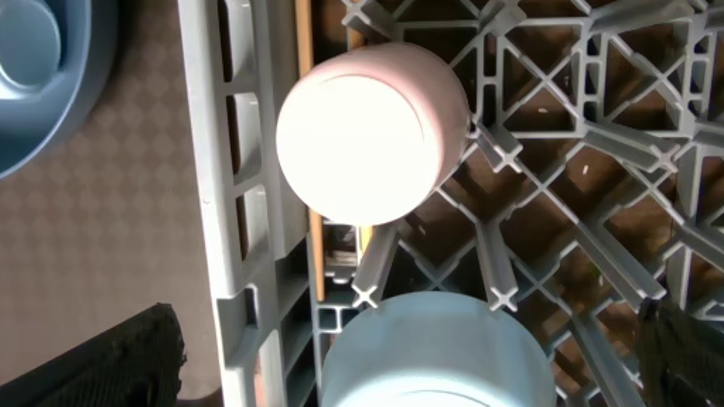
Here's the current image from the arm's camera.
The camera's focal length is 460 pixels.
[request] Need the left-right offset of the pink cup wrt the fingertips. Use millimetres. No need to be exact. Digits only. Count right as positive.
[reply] -10
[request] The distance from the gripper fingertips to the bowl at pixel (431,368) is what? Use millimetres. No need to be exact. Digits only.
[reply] 100
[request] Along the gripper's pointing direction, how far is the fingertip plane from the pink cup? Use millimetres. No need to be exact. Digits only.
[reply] 67
